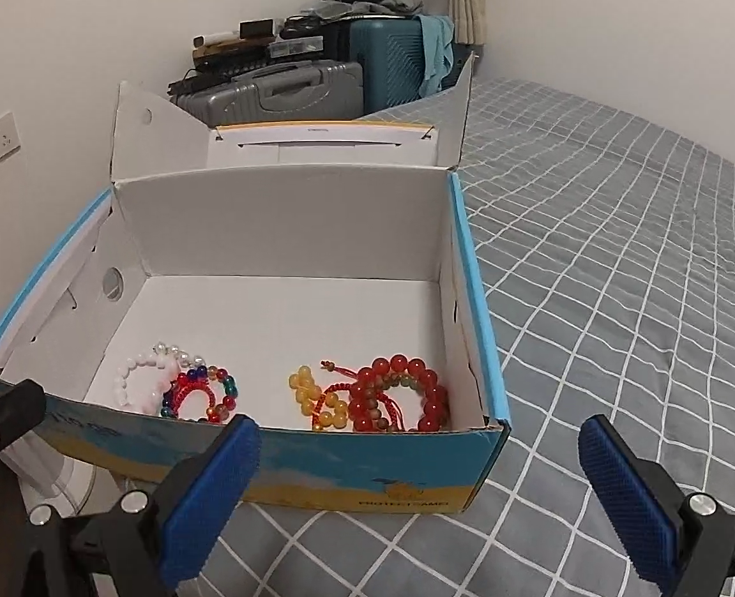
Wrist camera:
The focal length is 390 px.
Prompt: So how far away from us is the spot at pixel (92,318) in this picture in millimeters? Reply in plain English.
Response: The spot at pixel (92,318) has a depth from the camera of 311 millimeters.

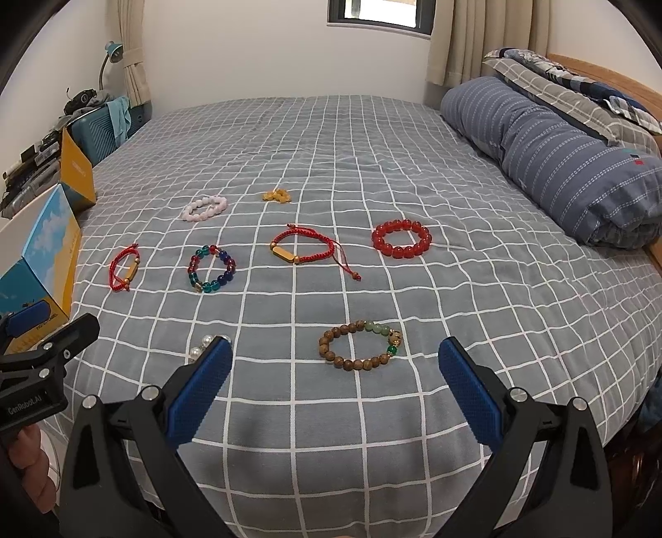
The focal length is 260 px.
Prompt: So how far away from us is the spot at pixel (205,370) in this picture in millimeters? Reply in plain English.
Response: The spot at pixel (205,370) has a depth from the camera of 83 millimeters.

